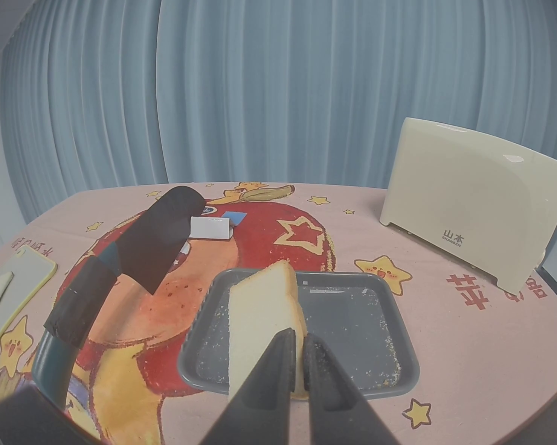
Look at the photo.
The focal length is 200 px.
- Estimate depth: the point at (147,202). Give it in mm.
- 386 mm
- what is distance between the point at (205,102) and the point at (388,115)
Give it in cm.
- 82.3 cm
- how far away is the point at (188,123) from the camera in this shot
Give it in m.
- 0.878 m
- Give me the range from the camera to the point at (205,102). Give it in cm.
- 81.8 cm
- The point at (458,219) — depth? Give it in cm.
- 17.4 cm
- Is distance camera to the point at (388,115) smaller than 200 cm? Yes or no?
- yes
